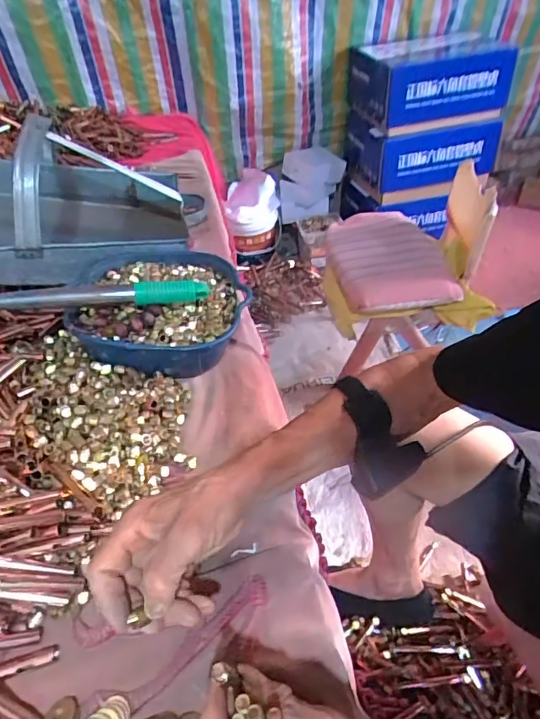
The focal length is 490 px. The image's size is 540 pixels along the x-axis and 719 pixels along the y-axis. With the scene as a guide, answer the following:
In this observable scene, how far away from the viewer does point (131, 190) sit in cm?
95.7

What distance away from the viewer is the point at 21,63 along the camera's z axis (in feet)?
4.31

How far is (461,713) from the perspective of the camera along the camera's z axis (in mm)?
687

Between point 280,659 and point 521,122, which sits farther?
point 521,122

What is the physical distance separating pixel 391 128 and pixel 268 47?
52.1 cm

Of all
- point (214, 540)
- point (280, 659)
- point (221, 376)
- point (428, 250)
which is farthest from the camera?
point (428, 250)

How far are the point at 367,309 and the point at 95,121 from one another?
94.7 cm

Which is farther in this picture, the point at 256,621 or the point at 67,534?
the point at 67,534

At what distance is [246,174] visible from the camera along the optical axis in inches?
69.22

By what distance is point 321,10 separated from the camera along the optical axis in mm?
1547

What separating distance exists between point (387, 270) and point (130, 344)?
0.70 m

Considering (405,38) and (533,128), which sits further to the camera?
(533,128)

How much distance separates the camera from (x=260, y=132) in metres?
1.72

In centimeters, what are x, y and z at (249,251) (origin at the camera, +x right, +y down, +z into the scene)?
(-7.0, -37.3, 168.2)

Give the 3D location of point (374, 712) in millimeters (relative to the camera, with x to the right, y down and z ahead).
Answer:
(145, 492, 677)

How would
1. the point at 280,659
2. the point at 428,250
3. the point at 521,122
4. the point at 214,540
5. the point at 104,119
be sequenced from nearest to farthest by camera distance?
the point at 214,540 → the point at 280,659 → the point at 428,250 → the point at 104,119 → the point at 521,122

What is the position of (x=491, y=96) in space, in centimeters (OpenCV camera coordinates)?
(67.7, -80.5, 148.8)

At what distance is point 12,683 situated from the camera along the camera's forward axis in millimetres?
385

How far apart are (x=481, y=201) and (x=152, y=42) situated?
3.503 ft

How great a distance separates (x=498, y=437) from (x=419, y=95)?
1.28 m

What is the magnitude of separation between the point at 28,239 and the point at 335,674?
2.122ft

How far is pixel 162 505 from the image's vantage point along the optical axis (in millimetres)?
359

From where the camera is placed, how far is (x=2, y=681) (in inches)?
15.15
